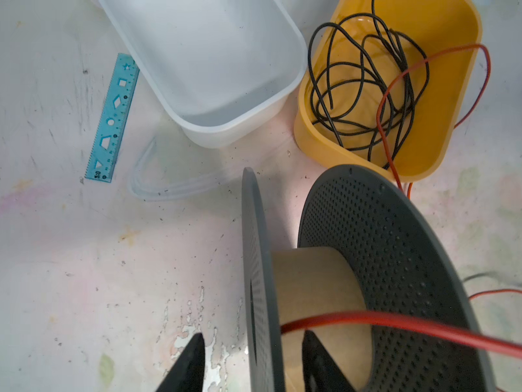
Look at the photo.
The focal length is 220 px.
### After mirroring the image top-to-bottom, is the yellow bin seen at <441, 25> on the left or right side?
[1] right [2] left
1

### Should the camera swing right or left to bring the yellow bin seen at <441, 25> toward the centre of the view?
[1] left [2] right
2

